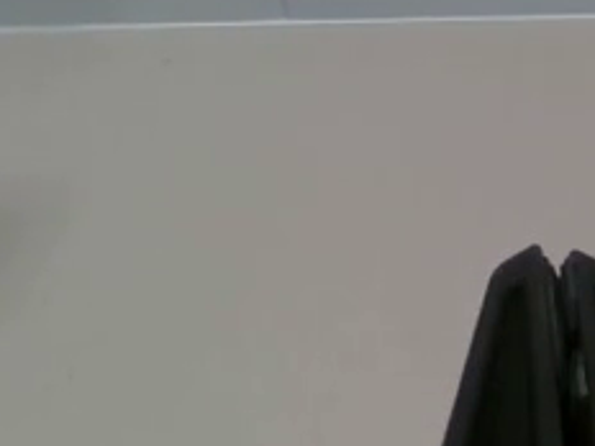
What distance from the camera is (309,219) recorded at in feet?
1.538

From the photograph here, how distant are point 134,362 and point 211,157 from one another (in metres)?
0.163

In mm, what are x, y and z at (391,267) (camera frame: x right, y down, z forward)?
(47, 23, 425)

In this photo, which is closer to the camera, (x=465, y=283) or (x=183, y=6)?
(x=465, y=283)

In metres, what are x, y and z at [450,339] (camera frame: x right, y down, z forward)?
(0.069, 0.053, 0.379)

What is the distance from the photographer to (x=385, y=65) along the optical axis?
588 millimetres

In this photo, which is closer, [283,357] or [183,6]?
[283,357]

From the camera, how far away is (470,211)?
0.447 metres

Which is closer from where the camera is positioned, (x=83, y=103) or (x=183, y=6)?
(x=83, y=103)

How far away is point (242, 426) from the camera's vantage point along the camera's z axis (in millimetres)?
366

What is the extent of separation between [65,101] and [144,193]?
136 mm

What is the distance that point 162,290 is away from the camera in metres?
0.445

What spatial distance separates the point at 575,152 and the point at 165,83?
0.287 metres

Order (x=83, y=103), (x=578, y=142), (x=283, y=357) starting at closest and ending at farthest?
(x=283, y=357)
(x=578, y=142)
(x=83, y=103)

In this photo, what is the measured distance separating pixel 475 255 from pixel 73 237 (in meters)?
0.219

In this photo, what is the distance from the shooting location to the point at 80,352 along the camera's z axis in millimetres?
421

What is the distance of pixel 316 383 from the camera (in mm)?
376

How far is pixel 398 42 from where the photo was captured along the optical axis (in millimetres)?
610

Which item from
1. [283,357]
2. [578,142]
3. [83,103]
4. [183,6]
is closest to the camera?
[283,357]

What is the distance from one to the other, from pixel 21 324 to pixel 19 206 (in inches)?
3.99

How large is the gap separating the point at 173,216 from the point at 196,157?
5.6 centimetres

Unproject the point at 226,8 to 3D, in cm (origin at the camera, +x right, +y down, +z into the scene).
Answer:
(-5.8, -19.1, 81.4)

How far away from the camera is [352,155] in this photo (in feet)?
1.666
